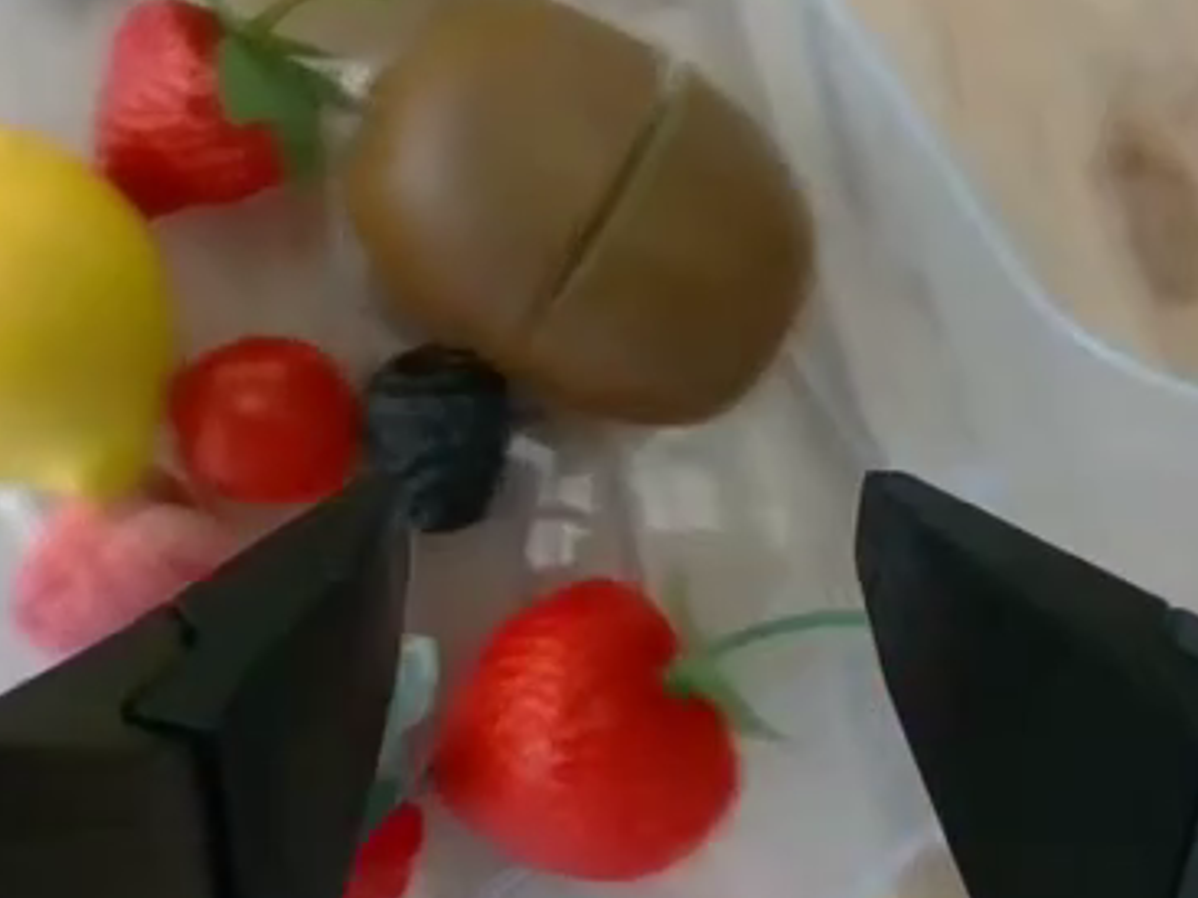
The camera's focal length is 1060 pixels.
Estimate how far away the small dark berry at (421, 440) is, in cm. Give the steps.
Actual size: about 2.0 cm
Edge pixels: (367, 440), (510, 440)
Size in the image = 510 - 367 = 143 px
Depth = focal length * actual size / size in the image = 1060 * 2.0 / 143 = 14.8 cm
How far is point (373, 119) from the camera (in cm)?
13.5
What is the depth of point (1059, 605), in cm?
7.6
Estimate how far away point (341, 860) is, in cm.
8.3
